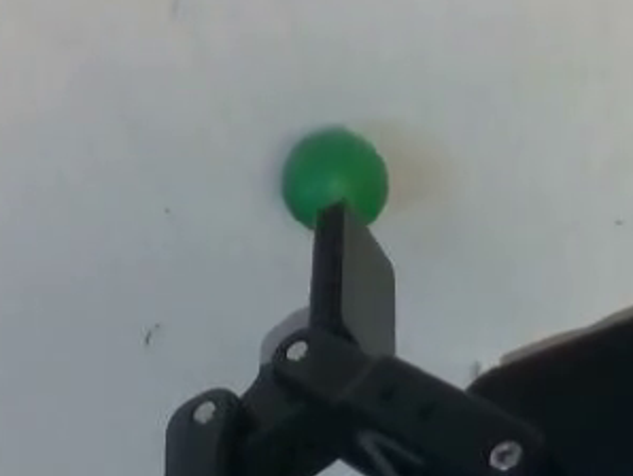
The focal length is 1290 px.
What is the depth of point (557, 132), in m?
0.54
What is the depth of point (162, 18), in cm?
51.1
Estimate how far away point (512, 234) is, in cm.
57.5
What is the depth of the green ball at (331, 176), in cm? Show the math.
Actual size ≈ 4.4 cm
Edges: (280, 180), (388, 172)
Size in pixels = √((388 - 280)² + (180 - 172)²) = 108 px
Depth = focal length × actual size / size in pixels = 1290 × 4.4 / 108 = 52.6 cm
